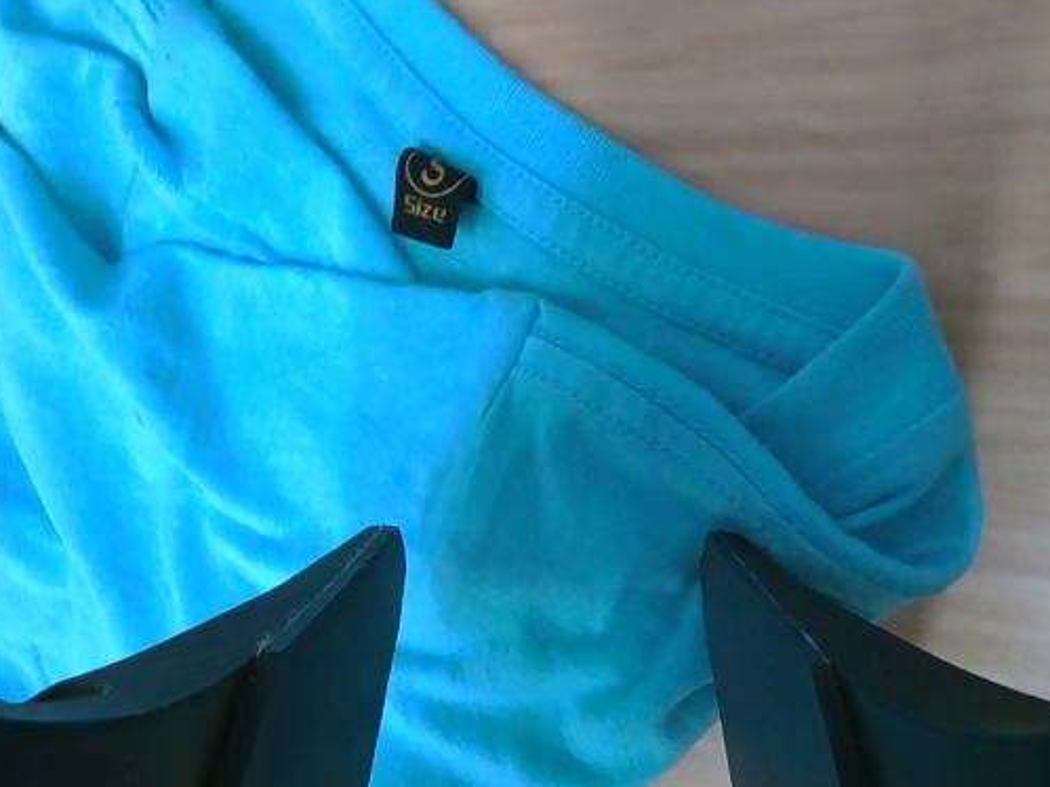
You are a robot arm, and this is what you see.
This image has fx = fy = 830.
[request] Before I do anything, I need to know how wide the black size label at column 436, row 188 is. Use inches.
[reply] 0.5
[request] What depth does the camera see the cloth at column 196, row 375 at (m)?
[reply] 0.187
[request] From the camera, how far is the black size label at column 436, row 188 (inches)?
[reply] 6.0
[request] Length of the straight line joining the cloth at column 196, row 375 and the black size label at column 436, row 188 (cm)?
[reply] 7.5
